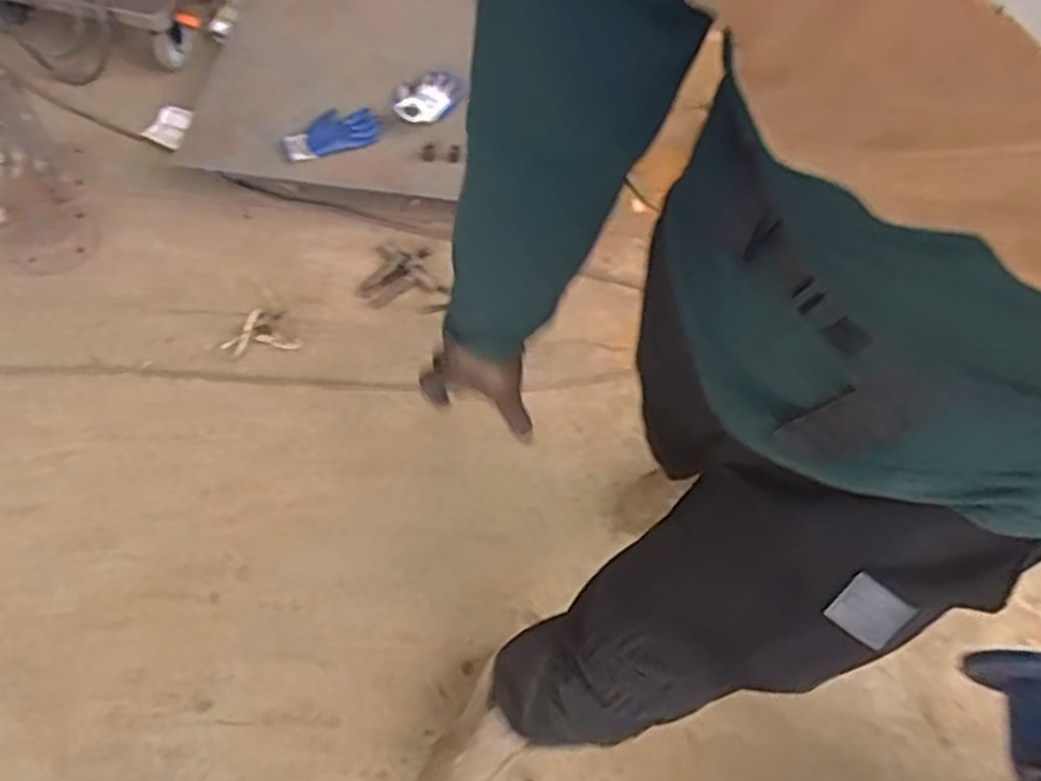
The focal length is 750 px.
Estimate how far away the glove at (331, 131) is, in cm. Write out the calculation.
Edge pixels: (280, 144), (381, 121)
Physical size ~ 23.0 cm
Size in the image = sqrt((381 - 280)**2 + (144 - 121)**2) = 104 px
Distance = focal length * physical size / size in the image = 750 * 23.0 / 104 = 165.9 cm
